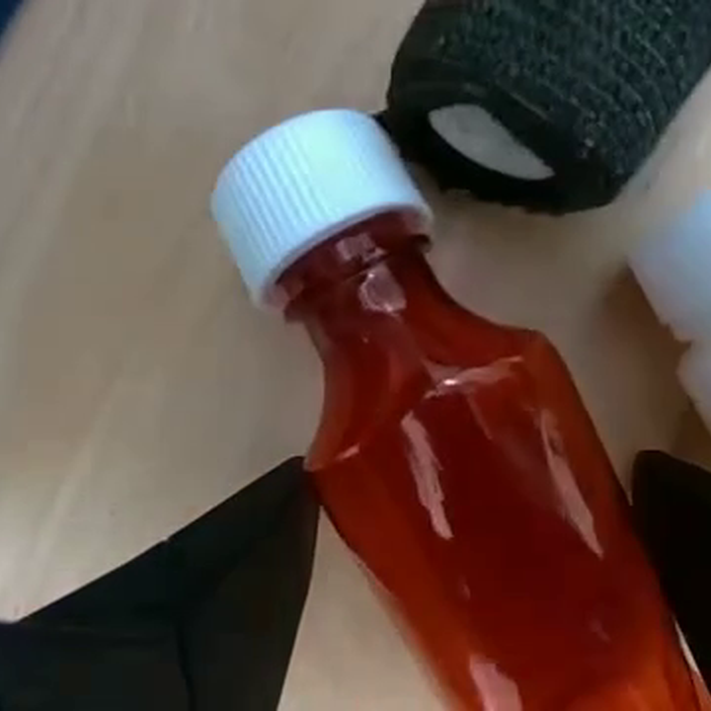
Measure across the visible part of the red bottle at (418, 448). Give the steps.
Actual size ≈ 3.6 cm
Edge pixels: (319, 492), (570, 381)
Apparent size = √((570 - 319)² + (492 - 381)²) = 274 px
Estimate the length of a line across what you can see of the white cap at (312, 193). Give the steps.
Actual size ≈ 2.6 cm
Edge pixels: (224, 235), (396, 154)
Apparent size = √((396 - 224)² + (235 - 154)²) = 190 px
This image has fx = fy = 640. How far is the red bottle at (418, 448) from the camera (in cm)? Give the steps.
Depth = focal length · actual size / apparent size = 640 · 3.6 / 274 = 8.4 cm
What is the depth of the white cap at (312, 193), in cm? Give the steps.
Depth = focal length · actual size / apparent size = 640 · 2.6 / 190 = 8.8 cm
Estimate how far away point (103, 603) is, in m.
0.06
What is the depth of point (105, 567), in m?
0.11
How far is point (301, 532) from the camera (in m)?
0.09
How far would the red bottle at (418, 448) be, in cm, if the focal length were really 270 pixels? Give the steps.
Depth = focal length · actual size / apparent size = 270 · 3.6 / 274 = 3.5 cm
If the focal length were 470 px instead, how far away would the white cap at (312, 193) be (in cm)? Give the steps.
Depth = focal length · actual size / apparent size = 470 · 2.6 / 190 = 6.4 cm
